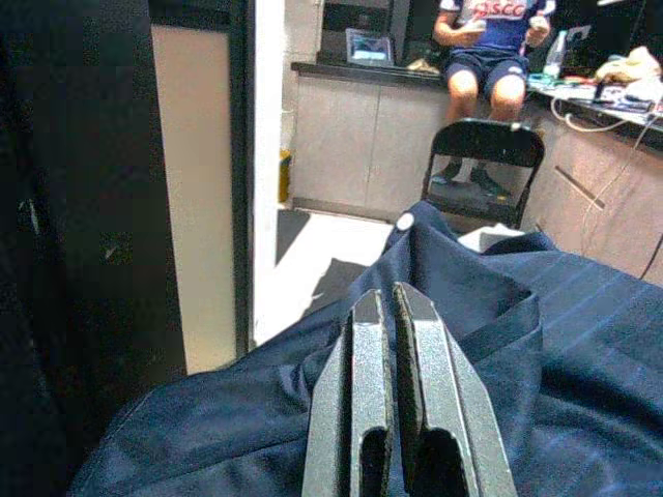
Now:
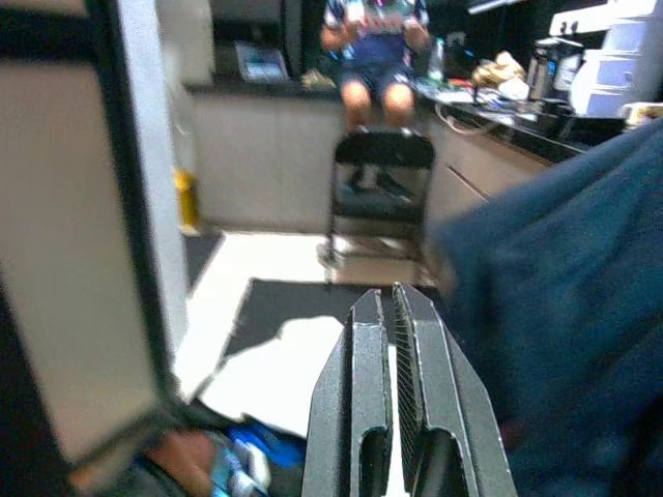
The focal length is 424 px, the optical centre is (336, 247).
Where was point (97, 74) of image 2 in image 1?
[228, 42]
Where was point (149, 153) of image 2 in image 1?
[262, 122]
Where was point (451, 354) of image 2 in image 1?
on the gripper
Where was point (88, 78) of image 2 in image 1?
[220, 45]
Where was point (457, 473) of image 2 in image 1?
on the gripper
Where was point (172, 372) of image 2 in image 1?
[252, 337]
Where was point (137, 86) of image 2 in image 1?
[260, 56]
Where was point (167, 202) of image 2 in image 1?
[271, 172]
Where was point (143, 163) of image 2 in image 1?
[256, 130]
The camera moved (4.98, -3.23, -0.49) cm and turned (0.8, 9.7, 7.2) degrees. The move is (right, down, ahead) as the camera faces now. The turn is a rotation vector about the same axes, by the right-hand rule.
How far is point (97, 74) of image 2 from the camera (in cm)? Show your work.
Same point in image 1: (228, 42)
Lens distortion: small
With the camera's turn undone = (228, 42) rotated by (-0.8, -9.7, -7.2) degrees = (122, 57)
Shift in x = 122 - 97 = 25 px
Pixels from centre = 122 - 336 = -214 px
Depth = (focal length * move right - pixels from centre * move ahead) / shift = (424 * 4.98 - (-214) * (-0.49)) / 25 = (2111.52 - 104.86) / 25 = 2006.66 / 25 = 80.3 cm
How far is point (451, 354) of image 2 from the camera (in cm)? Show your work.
Same point in image 1: it moves with the camera, so can't triangulate
Estimated depth ≈ 7.9 cm
